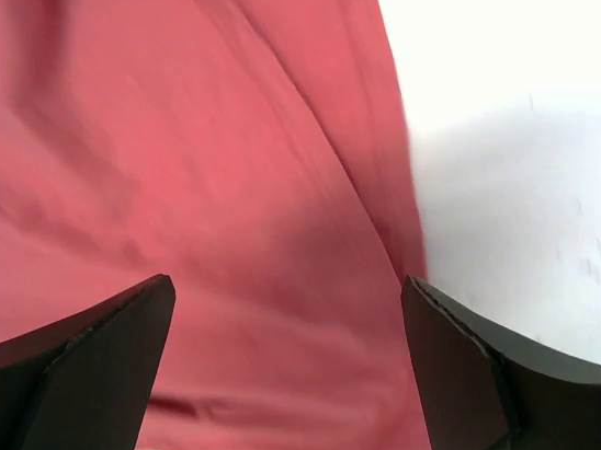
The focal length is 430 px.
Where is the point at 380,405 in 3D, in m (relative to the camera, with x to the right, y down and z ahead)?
(0.053, 0.120, 0.280)

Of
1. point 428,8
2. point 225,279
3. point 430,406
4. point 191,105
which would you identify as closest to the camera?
point 430,406

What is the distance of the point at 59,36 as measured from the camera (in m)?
0.230

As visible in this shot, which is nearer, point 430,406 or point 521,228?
point 430,406

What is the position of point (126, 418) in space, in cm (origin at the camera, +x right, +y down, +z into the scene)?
(-4.6, 5.1, 11.1)

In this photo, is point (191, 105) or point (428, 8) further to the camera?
point (191, 105)

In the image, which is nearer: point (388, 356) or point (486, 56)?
point (486, 56)

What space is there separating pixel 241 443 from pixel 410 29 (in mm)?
281

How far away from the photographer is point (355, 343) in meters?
0.268

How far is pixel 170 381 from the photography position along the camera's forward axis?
282 millimetres

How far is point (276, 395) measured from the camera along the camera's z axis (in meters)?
0.282

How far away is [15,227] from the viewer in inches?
10.24

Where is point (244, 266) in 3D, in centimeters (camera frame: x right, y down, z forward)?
(-3.4, 2.5, 25.9)

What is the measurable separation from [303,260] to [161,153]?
10.1 centimetres

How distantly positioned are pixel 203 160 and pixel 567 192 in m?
0.203

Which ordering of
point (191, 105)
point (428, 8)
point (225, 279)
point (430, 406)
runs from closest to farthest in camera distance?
point (430, 406) → point (428, 8) → point (191, 105) → point (225, 279)

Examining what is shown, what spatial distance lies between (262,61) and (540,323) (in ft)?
0.730

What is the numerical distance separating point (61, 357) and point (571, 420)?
8.6 cm

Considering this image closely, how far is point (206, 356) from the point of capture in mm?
276

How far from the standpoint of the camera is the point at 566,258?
0.245 meters

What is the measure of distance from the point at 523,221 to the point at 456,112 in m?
0.074

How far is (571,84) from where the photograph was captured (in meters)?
0.219

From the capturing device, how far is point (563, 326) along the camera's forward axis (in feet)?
0.840
